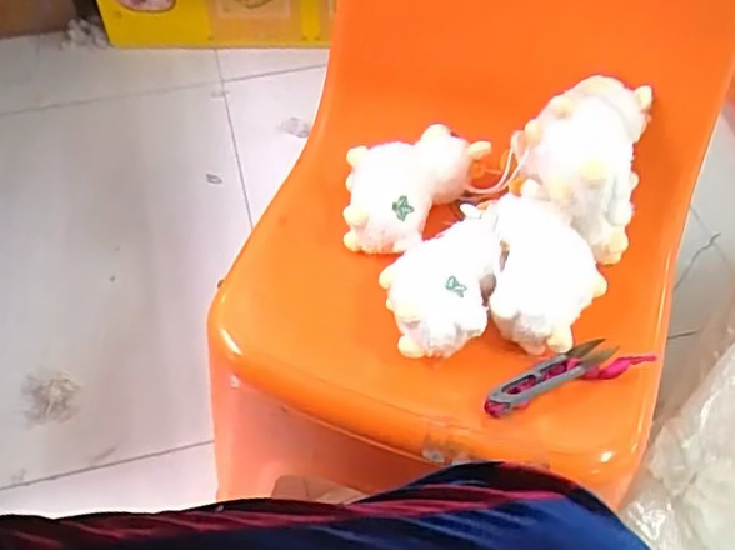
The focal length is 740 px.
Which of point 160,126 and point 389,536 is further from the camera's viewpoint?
point 160,126

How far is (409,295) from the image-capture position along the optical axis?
1.661 feet

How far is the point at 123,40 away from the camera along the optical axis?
1179 millimetres

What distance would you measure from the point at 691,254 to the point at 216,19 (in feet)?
2.55

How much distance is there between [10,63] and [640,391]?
105.4 cm

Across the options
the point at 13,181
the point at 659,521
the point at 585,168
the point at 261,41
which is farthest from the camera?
the point at 261,41

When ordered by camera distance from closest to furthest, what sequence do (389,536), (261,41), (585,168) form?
(389,536) → (585,168) → (261,41)

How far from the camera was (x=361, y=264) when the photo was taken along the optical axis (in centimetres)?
58.1

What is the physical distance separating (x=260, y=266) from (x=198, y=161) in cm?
49.8

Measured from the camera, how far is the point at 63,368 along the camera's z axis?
0.86 meters

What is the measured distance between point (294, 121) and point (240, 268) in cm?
53.8

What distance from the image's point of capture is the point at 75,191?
3.377ft

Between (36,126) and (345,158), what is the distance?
0.70 meters

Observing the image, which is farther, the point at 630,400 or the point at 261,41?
the point at 261,41

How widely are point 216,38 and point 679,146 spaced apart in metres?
0.83

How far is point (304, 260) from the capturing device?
1.942ft

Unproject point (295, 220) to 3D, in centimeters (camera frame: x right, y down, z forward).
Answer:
(-5.8, -4.4, 60.1)

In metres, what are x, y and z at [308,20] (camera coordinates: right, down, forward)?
(-0.091, -0.391, 1.137)

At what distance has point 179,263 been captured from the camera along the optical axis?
3.163 feet

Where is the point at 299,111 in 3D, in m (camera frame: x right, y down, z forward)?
(-0.101, -0.243, 1.100)

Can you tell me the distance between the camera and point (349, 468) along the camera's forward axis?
1.702 feet

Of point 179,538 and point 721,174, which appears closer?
point 179,538

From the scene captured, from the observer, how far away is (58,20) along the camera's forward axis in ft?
3.77
